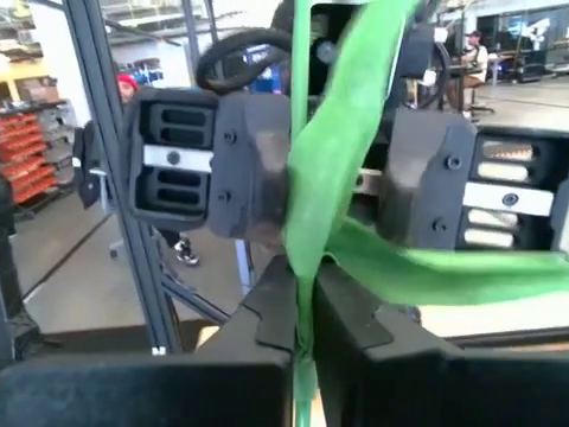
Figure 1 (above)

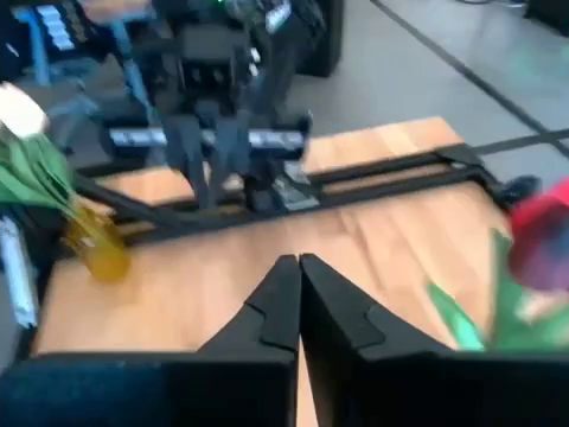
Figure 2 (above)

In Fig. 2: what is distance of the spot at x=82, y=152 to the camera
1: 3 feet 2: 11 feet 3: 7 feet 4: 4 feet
3
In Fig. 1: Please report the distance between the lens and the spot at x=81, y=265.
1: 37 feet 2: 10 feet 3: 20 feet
2
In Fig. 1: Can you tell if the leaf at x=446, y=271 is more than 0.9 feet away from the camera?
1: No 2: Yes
1
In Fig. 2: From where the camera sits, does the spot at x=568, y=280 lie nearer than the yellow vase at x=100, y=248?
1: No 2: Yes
2
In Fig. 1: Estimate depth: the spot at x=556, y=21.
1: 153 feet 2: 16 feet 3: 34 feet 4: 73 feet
2
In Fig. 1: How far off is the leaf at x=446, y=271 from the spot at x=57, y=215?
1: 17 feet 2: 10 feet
1
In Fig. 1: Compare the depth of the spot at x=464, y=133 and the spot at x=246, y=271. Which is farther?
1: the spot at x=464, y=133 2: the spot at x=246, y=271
2
